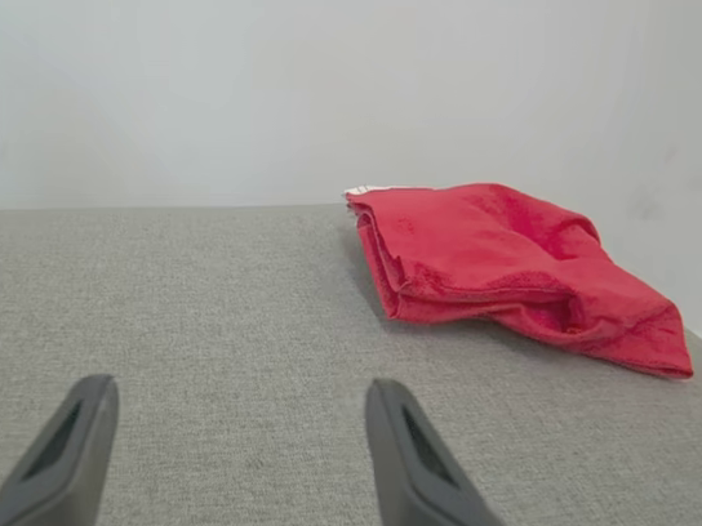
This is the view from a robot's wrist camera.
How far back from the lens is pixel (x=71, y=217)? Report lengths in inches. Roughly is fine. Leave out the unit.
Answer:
16
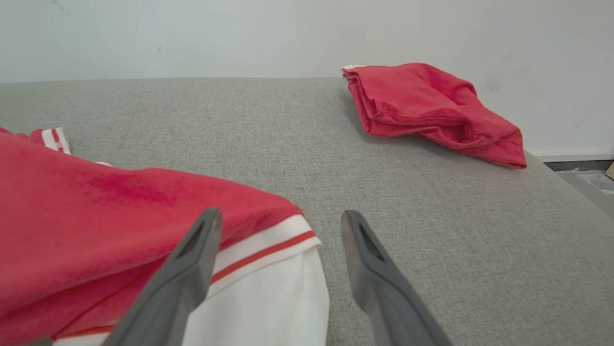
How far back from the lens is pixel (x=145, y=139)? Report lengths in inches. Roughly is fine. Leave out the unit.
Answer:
10
